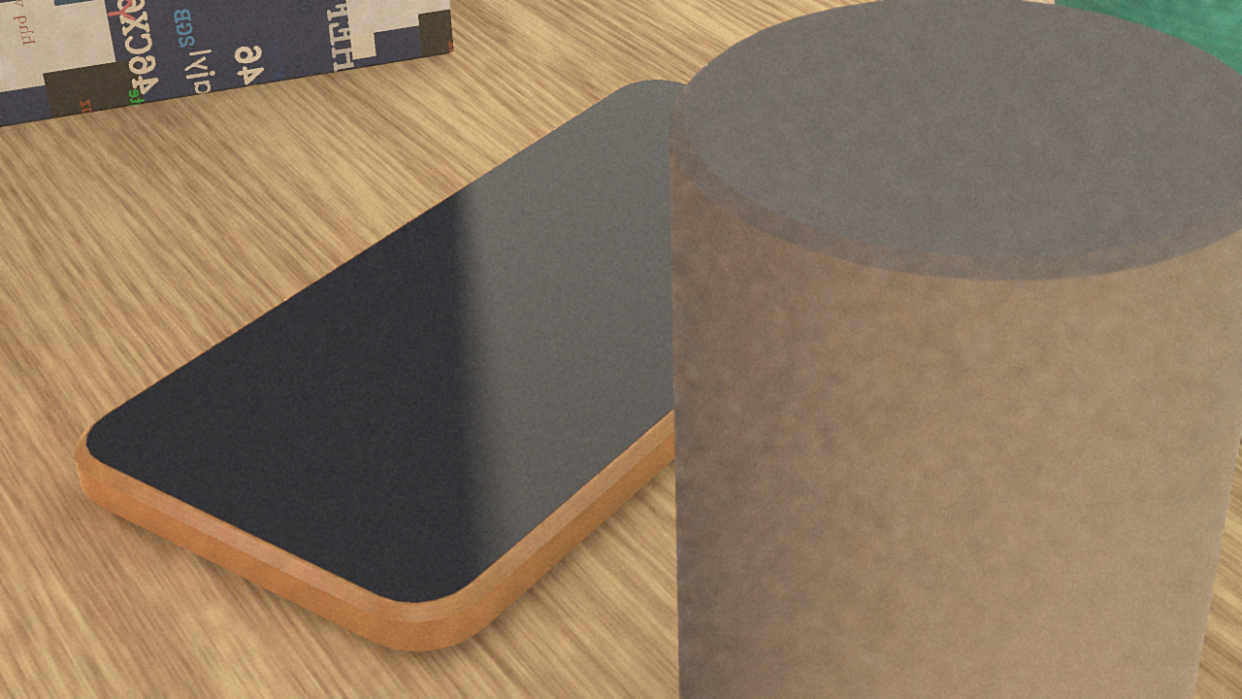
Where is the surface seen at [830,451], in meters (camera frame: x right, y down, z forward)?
(0.019, 0.009, 0.175)

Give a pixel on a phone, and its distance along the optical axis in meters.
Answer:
(431,396), 0.285 meters

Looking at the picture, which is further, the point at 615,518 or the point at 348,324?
the point at 348,324

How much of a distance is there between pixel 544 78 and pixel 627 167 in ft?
0.197

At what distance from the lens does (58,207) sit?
356mm

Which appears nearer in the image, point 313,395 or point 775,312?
point 775,312

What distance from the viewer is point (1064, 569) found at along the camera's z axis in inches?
7.01

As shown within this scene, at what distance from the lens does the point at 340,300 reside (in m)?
0.309

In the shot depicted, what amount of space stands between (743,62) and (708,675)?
0.217 ft

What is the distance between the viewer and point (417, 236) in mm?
326

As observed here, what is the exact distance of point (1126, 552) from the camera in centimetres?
18.0

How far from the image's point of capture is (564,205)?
1.095 feet

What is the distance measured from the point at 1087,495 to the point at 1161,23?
112mm

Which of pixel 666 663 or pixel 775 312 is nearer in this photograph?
pixel 775 312

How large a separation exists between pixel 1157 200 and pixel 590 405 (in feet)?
0.416

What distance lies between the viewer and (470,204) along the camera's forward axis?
0.335m

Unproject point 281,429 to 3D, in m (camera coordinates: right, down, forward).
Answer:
(-0.050, 0.012, 0.279)

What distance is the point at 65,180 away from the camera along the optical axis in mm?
365
